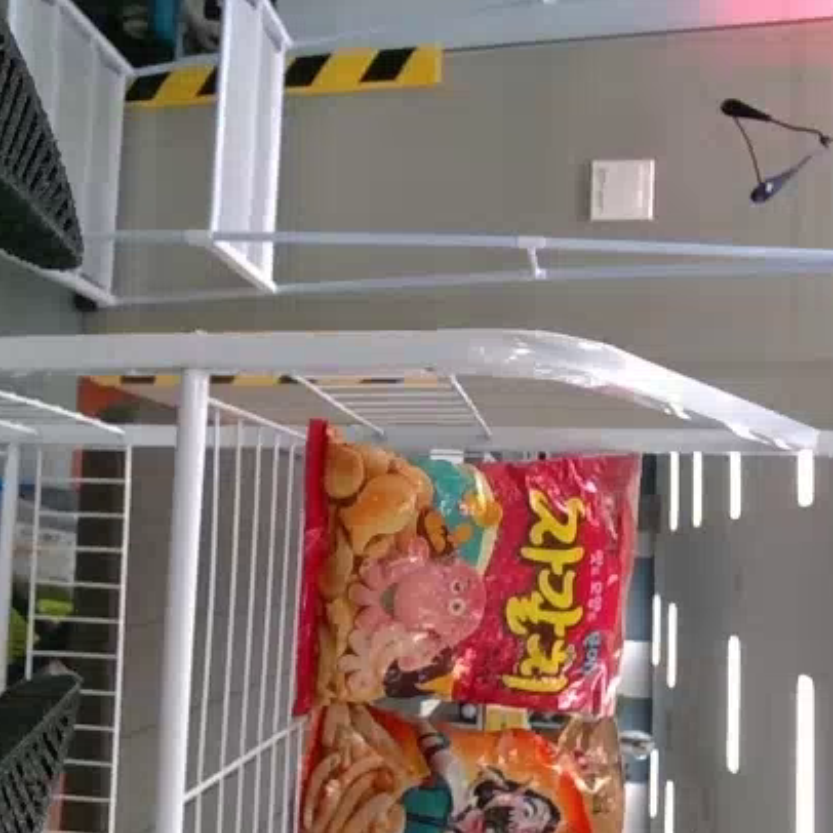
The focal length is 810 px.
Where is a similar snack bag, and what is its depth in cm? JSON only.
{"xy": [466, 581], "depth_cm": 46.7}
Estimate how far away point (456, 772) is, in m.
0.478
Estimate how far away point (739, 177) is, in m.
1.548
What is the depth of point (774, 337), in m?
1.501
